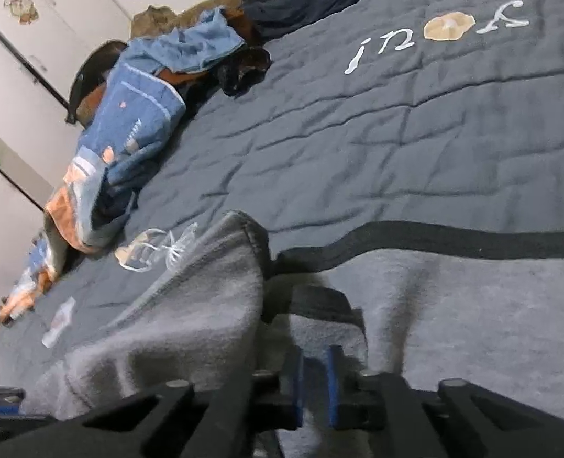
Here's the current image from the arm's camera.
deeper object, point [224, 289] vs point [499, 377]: point [224, 289]
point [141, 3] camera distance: 208.2 centimetres
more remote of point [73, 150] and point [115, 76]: point [73, 150]
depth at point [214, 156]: 43.1 centimetres
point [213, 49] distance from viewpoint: 59.8 centimetres
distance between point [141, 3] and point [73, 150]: 104.0 centimetres
